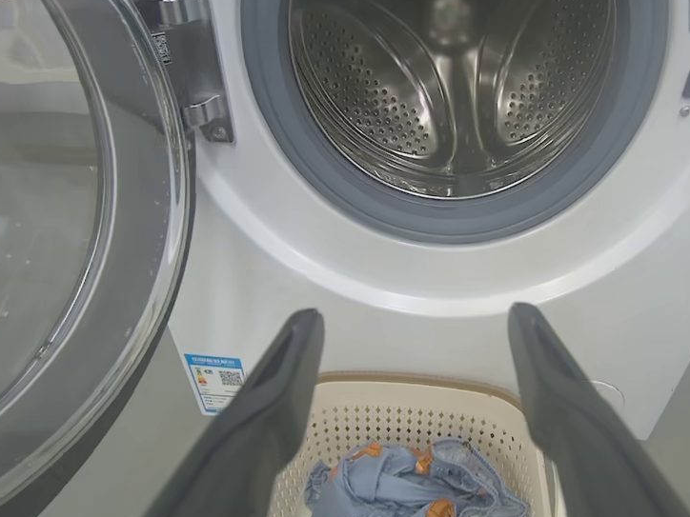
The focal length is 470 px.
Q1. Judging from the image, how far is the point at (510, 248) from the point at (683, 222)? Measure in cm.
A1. About 15.3 centimeters

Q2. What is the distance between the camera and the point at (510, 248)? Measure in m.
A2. About 0.433 meters

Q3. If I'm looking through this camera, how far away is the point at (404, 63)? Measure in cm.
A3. About 39.8 centimeters

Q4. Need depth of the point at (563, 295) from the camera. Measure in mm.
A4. About 431 millimeters

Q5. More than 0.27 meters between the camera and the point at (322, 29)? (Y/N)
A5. Y

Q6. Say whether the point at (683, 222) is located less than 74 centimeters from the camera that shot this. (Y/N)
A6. Y

